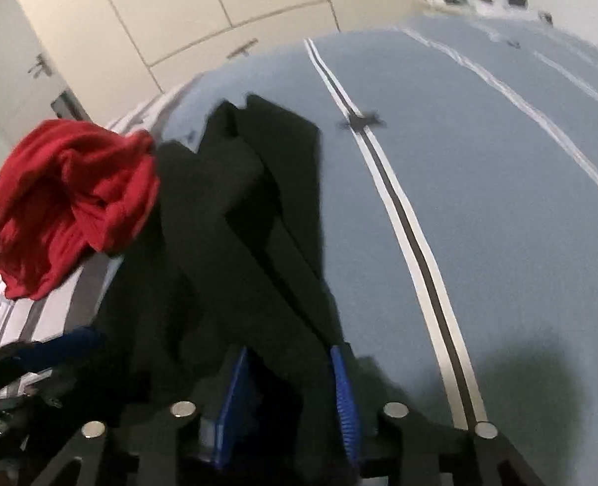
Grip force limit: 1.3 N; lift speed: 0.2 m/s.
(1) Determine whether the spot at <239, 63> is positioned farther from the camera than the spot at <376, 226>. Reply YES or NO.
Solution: YES
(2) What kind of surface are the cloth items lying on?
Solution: A blue striped fabric cover
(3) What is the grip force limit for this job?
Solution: 1.3 N
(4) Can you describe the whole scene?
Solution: A crumpled red cloth and a dark, folded piece of fabric lie on a striped, mostly blue cover. Parts of a gripper with blue pads show along the bottom edge, and pale cabinet-like panels stand in the background.
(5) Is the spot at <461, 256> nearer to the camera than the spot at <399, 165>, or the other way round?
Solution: spot at <461, 256>
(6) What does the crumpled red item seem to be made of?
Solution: It seems to be made of soft fabric.
